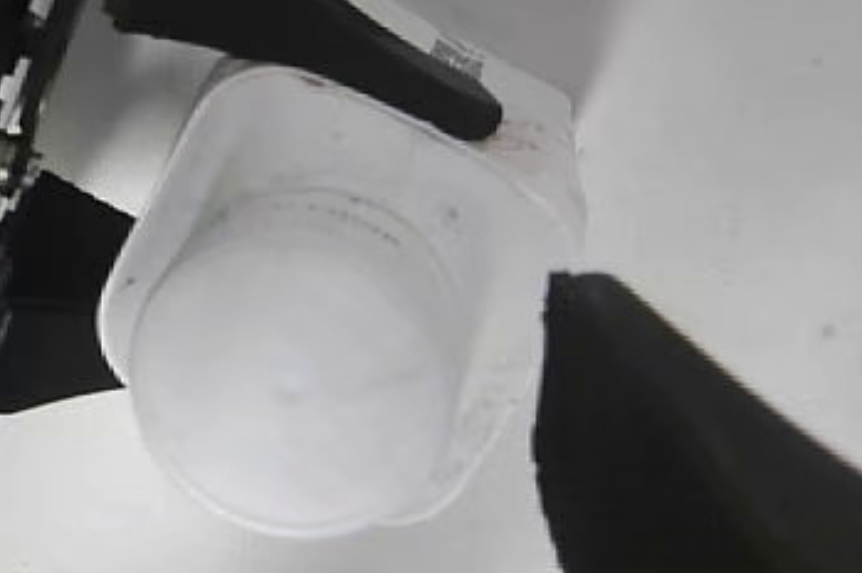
the move, not forward, that aims the claw at the bottle at pixel (492, 161)?
(A) right: 32 mm, then up: 0 mm
(B) left: 32 mm, then up: 0 mm

A

Give me the side offset to the cap at pixel (295, 366), measured from the fingertips. Use mm.

right: 4 mm

Would a 30 mm advance of the TCP along its approach vector fall short of the cap at pixel (295, 366)?
(A) No
(B) Yes

A

